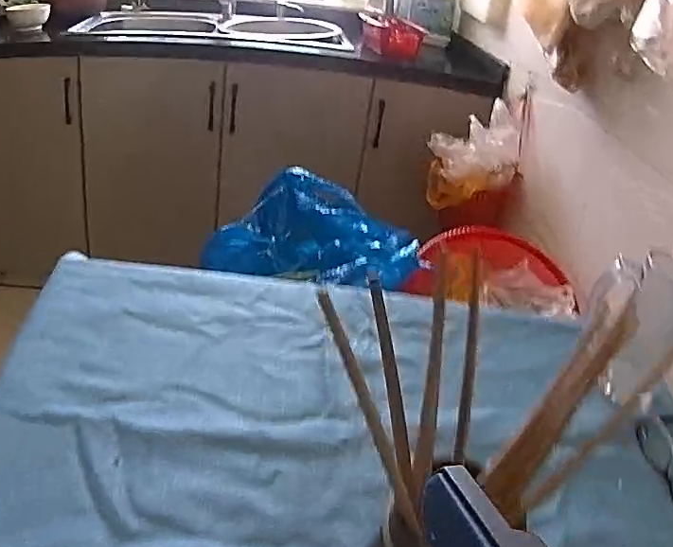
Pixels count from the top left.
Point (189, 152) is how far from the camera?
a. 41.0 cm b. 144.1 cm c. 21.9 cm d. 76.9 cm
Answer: b
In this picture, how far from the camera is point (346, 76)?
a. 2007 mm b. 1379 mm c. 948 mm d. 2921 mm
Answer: b
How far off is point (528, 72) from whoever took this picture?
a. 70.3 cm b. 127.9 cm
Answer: b
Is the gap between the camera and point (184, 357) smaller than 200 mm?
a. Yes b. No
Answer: b
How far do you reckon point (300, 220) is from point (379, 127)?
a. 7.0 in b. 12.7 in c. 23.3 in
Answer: c
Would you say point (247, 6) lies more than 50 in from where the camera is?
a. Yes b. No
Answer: a
